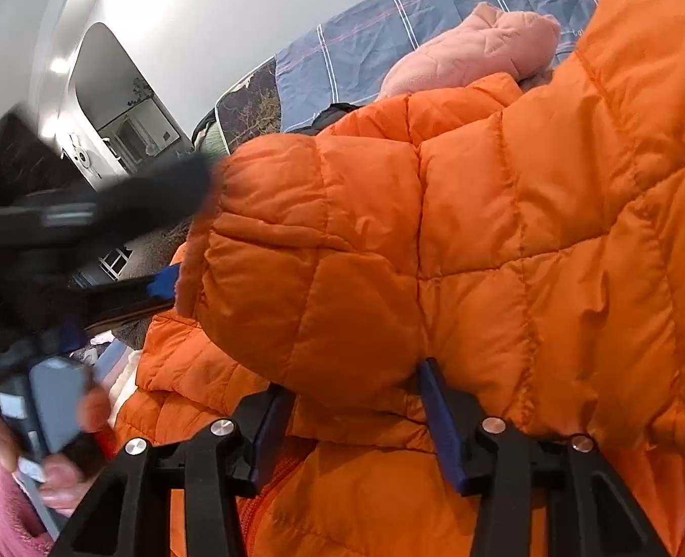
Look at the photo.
1. Depth reading at the pink garment @ (471,49)?
18.1 cm
2. how far behind the jacket @ (516,242), depth-wise, is the spot at pixel (175,146)?
295.7 cm
3. Give me the depth of the bed @ (365,44).
79.0 cm
4. Depth to the spot at pixel (211,232), please.
9.0 cm
5. How much distance separates the camera from the spot at pixel (211,234)?
9.0 cm
